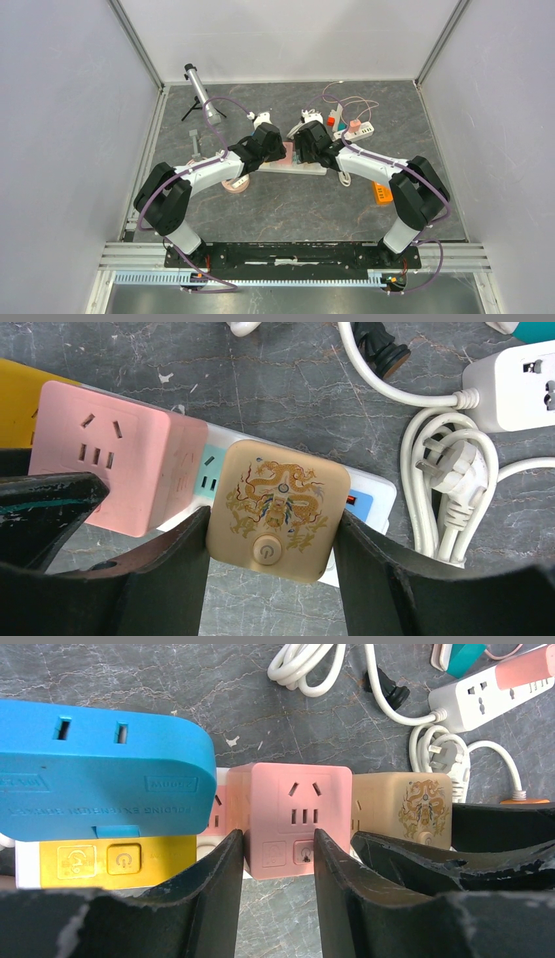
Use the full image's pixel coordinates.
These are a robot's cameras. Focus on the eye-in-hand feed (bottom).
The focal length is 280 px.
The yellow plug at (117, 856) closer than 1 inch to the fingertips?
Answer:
no
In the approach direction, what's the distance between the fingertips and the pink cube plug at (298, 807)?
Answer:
Estimated 1.0 centimetres.
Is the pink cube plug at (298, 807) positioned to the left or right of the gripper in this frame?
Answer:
Confirmed: right.
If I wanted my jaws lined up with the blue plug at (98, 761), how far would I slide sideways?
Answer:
I'd say 4.5 centimetres to the left.
